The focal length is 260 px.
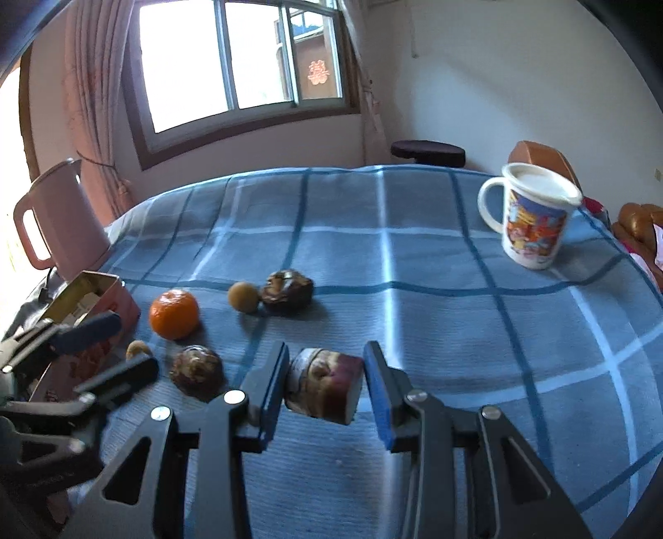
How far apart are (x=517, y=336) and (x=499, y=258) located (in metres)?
0.11

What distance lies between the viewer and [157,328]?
0.18 metres

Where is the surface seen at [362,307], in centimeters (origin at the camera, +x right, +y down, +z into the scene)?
(3.1, 1.9, 20.1)

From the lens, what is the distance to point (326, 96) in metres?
1.74

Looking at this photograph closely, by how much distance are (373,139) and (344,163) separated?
40.6 cm

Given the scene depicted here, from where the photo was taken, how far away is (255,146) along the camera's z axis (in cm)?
132.3

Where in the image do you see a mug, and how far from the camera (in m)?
[534,220], 0.178 m

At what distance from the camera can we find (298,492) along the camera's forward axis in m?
0.10

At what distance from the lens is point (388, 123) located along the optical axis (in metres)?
2.10

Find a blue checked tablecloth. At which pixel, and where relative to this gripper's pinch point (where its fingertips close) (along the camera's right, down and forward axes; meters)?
(414, 290), offset (0.076, -0.031, 0.077)

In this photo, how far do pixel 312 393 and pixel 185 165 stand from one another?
133.1 cm

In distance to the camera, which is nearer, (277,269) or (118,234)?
(277,269)

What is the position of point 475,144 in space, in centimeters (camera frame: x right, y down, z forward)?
(135.1, -123.9, 171.5)

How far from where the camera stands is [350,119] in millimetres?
1875

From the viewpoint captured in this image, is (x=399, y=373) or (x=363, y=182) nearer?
(x=399, y=373)

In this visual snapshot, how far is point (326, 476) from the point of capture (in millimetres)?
107

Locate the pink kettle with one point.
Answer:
(57, 216)

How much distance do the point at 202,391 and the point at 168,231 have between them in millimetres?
312

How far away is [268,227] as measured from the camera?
31.6 centimetres

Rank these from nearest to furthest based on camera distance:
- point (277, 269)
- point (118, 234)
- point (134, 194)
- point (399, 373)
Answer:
point (399, 373) < point (277, 269) < point (118, 234) < point (134, 194)
